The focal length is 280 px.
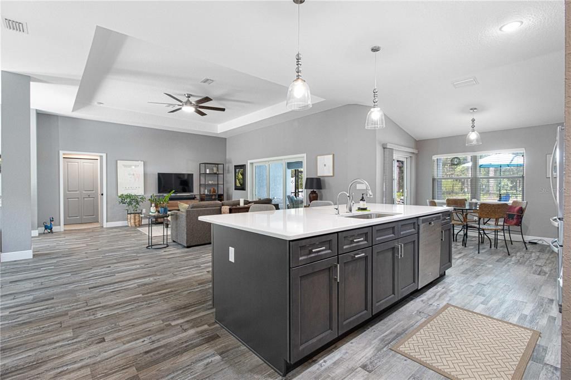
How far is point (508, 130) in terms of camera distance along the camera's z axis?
593 cm

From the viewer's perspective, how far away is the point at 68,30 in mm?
3102

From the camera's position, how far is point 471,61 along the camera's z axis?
366 cm

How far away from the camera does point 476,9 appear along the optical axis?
2596 millimetres

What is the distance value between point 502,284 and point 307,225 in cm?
296

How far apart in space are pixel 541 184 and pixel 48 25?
8.19 metres

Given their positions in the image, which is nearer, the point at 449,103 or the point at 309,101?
the point at 309,101

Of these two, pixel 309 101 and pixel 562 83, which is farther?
pixel 562 83

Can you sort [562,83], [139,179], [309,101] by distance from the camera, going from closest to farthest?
[309,101] → [562,83] → [139,179]

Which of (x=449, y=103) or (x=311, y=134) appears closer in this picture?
(x=449, y=103)

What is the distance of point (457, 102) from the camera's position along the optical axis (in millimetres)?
5051

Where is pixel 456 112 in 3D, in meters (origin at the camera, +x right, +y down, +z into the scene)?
(3.34, -1.51, 5.44)

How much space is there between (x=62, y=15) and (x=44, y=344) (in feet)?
10.0

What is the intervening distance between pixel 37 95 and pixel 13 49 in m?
2.35

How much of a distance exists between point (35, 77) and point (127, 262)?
334 cm

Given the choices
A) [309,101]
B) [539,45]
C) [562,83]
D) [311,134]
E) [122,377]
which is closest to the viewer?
[122,377]

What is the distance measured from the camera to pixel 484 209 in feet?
16.4

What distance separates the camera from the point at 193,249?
5141 mm

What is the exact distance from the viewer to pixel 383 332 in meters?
2.36

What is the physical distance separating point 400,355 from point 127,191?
27.0 ft

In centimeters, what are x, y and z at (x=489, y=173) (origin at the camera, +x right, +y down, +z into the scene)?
(457, -38, 625)

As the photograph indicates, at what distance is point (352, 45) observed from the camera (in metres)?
3.27

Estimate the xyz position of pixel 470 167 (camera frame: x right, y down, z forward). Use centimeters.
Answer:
(432, -51, 653)
